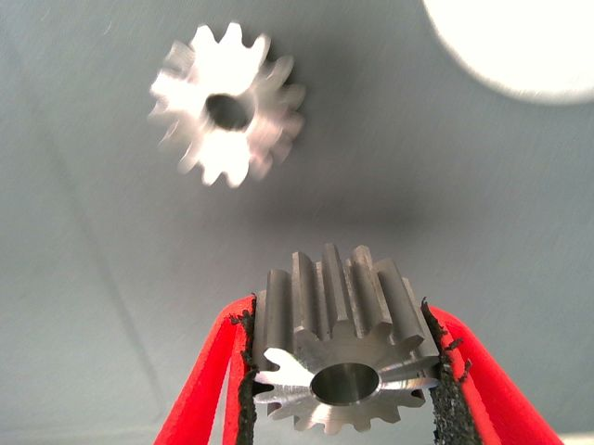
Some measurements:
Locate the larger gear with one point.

(227, 105)

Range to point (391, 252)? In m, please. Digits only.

0.188

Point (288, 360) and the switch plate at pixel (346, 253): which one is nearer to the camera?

not in frame

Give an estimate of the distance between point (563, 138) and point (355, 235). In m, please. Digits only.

0.102

